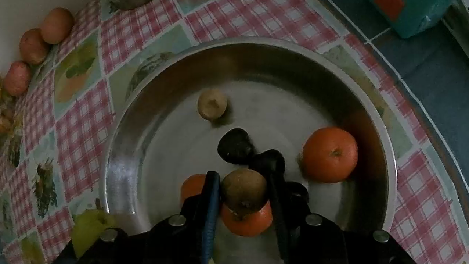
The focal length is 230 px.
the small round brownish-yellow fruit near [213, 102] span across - 2.5 cm.
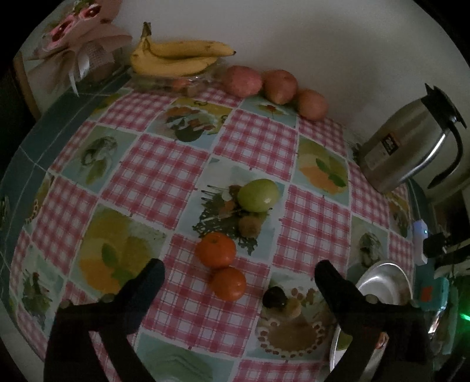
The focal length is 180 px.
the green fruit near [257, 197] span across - 4.9 cm.
